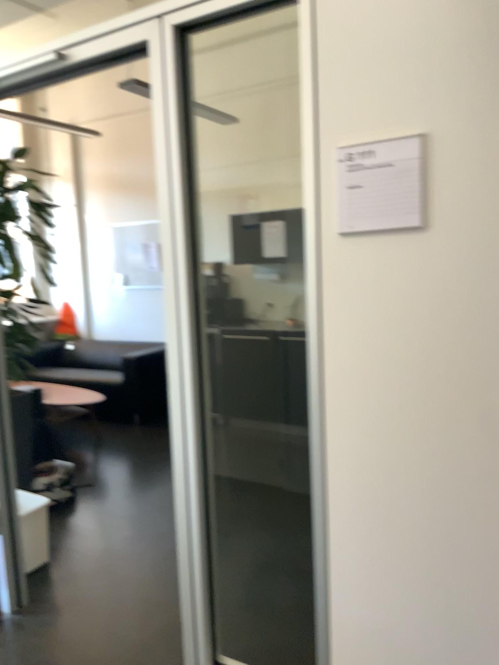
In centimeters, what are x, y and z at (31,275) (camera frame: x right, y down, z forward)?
(-124, -31, 318)

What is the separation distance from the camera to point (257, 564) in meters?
2.69

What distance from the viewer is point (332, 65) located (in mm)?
1379

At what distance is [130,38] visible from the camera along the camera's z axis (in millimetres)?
1701

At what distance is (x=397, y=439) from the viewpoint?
1412 mm

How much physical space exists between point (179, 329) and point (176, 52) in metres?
0.81

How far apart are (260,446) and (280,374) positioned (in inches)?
25.3

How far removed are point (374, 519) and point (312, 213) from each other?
0.81 meters

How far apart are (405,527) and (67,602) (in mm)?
1693

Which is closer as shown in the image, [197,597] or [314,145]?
[314,145]

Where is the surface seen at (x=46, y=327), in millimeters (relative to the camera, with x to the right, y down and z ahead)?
(-1195, -19, 3297)

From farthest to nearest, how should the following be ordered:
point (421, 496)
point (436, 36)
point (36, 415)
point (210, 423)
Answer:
point (36, 415) > point (210, 423) > point (421, 496) > point (436, 36)

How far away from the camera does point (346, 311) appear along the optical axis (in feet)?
4.72

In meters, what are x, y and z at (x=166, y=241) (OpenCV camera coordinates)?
(-0.26, -0.27, 1.73)

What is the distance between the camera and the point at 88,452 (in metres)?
4.34

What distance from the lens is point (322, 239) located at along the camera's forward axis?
4.73ft

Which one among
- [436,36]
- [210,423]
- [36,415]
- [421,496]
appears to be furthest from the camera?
[36,415]

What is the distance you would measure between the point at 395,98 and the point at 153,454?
3.56m

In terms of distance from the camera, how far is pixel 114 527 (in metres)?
3.12

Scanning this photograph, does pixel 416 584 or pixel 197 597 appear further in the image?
pixel 197 597

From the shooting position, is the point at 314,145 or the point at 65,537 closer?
the point at 314,145

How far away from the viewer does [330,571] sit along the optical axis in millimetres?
1545

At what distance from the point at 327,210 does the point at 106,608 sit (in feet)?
6.35
